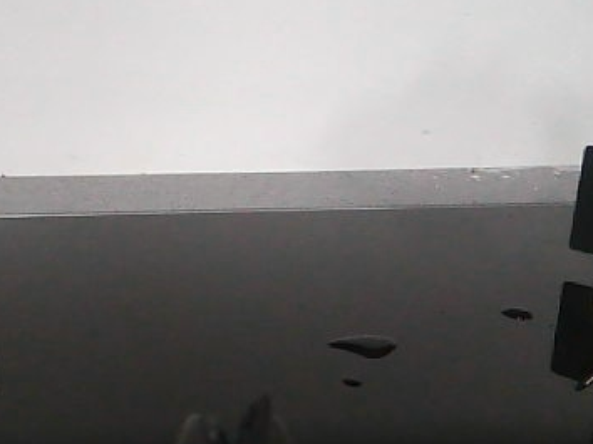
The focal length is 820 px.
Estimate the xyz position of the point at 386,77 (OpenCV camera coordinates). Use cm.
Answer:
(5.8, -9.4, 55.0)

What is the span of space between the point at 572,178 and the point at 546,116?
0.05 metres

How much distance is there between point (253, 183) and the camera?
1.755ft

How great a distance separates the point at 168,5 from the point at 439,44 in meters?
0.18

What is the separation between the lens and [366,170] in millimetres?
569

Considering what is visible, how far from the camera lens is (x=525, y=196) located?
52.5 cm

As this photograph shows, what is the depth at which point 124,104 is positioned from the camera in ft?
1.74

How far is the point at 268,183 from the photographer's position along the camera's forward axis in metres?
0.54

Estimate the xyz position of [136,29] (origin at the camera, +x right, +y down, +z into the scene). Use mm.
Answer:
(-100, -121, 515)

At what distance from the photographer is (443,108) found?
563 mm

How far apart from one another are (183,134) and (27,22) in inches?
4.67

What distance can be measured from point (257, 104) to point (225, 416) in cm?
29.5

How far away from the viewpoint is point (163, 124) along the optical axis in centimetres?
53.8

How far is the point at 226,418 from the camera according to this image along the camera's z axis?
0.936ft

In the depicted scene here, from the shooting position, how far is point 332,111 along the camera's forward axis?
0.55m

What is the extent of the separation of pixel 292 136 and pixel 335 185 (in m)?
0.05

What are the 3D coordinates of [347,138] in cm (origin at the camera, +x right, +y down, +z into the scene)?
(3.4, -5.6, 56.1)

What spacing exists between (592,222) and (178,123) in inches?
10.51
